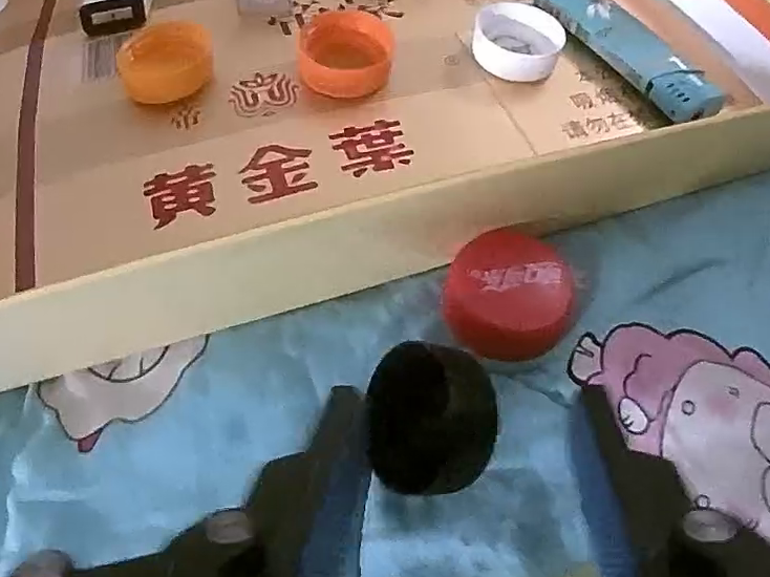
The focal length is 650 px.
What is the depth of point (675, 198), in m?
0.185
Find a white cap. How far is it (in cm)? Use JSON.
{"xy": [516, 40], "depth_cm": 21.3}
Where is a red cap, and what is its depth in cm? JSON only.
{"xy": [511, 294], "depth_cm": 14.3}
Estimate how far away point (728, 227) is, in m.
0.182
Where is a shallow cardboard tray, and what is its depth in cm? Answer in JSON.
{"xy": [377, 229], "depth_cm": 13.5}
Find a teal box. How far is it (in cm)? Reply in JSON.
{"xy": [626, 45], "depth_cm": 21.4}
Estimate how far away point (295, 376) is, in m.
0.136
